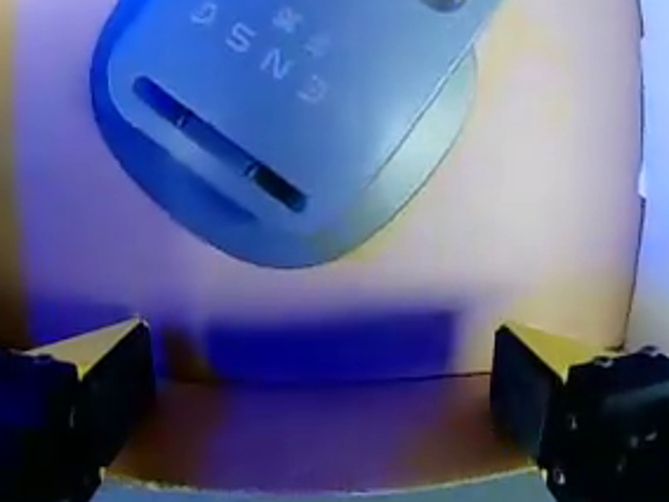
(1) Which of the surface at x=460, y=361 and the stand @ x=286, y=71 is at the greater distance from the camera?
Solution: The surface at x=460, y=361 is deeper.
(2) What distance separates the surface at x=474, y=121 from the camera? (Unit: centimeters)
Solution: About 10.8 cm.
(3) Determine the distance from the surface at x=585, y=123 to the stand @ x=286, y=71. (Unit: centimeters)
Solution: Somewhere around 7.6 cm.
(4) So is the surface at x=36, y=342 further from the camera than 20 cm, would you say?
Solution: No.
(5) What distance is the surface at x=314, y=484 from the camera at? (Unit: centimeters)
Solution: The camera is 9.3 cm from the surface at x=314, y=484.
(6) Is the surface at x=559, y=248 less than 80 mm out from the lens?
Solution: No.
